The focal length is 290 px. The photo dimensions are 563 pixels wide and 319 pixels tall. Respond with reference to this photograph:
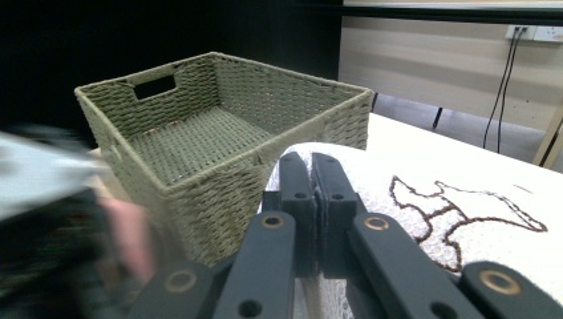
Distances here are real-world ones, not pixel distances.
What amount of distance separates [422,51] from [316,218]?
1.517 metres

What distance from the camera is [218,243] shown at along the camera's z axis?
263 mm

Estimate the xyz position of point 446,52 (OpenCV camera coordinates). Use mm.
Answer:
(738, -474, 1276)

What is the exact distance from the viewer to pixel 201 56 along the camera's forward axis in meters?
0.575

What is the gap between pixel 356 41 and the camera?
1.559 m

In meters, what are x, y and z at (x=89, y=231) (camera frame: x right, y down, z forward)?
(-0.089, 0.034, 0.133)

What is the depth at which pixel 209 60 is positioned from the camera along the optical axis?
23.25 inches

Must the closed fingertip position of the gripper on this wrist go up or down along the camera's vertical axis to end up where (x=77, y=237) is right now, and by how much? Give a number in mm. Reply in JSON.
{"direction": "down", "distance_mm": 29}

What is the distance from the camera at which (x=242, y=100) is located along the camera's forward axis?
563mm

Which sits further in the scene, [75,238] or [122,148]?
[122,148]

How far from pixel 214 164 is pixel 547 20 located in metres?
0.939

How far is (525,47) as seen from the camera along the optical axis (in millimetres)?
1082

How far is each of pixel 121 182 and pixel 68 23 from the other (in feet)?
1.925

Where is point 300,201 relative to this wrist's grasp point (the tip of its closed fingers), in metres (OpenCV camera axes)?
(-0.004, 0.005, -0.034)

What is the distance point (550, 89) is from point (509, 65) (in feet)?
0.542

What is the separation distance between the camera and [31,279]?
0.394ft

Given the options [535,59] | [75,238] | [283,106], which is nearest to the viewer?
[75,238]

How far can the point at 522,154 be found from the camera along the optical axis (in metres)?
1.267

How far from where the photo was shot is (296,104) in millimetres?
438

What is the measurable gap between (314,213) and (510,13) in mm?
1053

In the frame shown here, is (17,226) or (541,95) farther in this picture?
(541,95)

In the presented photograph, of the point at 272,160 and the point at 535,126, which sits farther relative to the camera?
the point at 535,126

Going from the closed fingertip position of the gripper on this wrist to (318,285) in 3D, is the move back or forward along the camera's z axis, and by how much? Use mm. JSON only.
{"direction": "back", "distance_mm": 29}

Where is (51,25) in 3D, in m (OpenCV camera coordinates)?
(-0.578, -0.335, 0.721)

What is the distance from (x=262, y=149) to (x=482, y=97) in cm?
137.2

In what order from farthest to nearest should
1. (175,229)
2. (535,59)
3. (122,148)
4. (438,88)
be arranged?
(438,88)
(535,59)
(122,148)
(175,229)

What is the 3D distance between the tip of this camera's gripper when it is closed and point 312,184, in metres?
0.018
